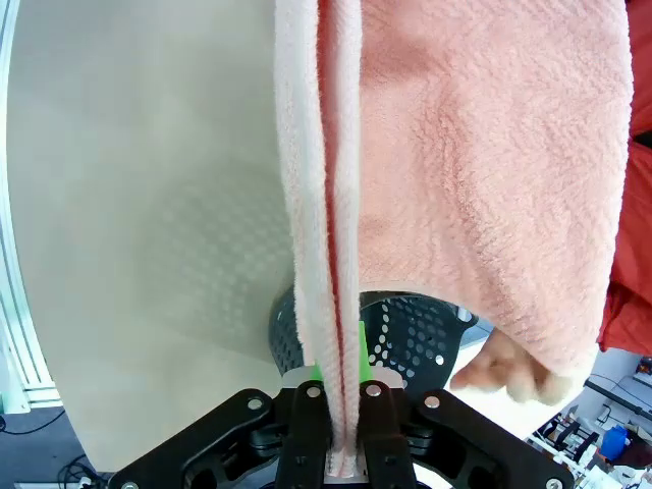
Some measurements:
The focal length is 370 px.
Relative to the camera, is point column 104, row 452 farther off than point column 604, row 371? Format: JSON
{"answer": false}

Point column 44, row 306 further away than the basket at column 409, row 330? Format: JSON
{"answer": false}

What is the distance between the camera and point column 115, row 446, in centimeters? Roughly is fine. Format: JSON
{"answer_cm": 50}

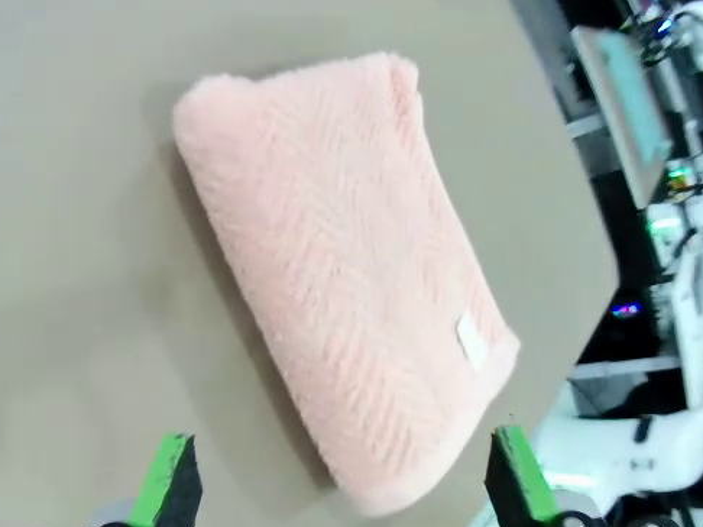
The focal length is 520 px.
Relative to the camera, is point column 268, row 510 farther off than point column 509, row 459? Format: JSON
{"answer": true}

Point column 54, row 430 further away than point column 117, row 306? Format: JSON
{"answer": false}

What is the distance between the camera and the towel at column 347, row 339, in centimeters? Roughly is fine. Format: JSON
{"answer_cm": 28}

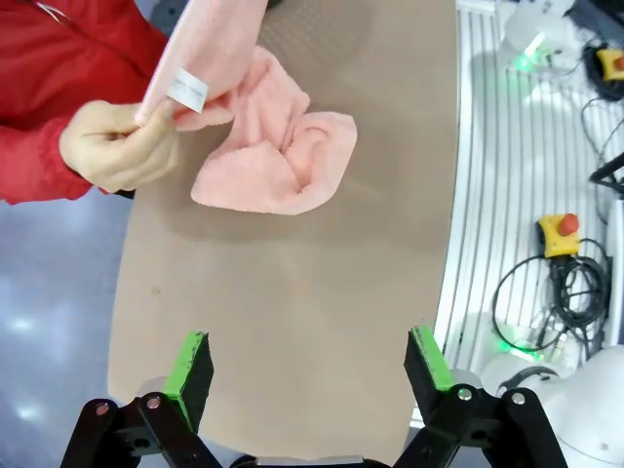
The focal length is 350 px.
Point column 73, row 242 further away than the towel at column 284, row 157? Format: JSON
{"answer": true}

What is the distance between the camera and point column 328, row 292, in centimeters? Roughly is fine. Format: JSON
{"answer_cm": 57}

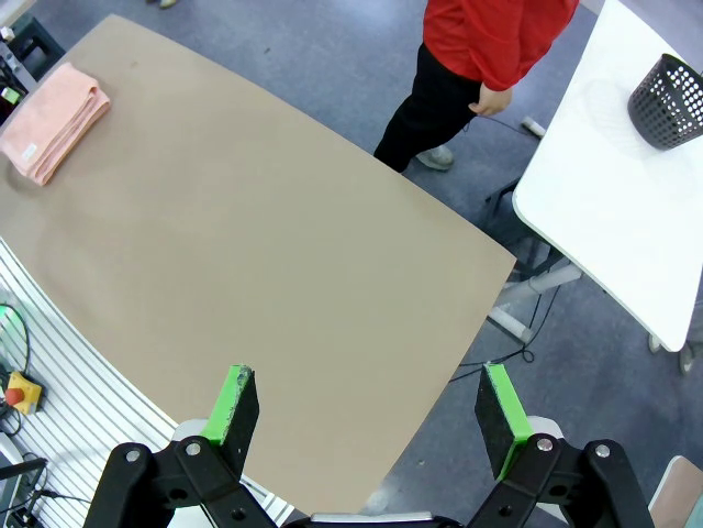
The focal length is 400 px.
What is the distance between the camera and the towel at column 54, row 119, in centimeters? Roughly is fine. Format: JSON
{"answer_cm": 64}

